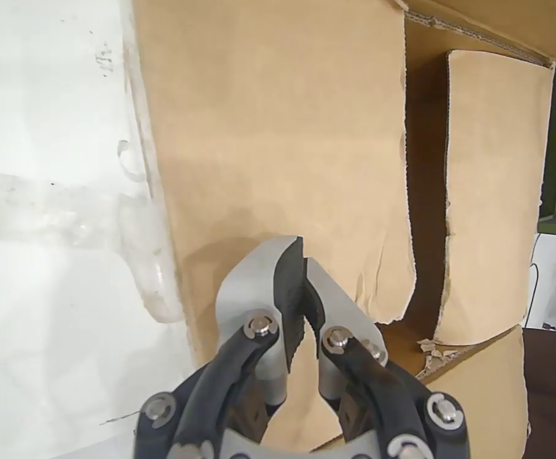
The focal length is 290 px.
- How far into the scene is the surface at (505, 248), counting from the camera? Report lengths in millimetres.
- 220 millimetres
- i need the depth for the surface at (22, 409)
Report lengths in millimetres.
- 222 millimetres
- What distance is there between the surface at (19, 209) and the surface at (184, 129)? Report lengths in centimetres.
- 18.3 centimetres
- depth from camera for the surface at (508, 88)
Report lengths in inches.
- 7.7 inches
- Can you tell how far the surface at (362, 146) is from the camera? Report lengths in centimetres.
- 14.8 centimetres
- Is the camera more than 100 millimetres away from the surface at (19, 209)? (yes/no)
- yes
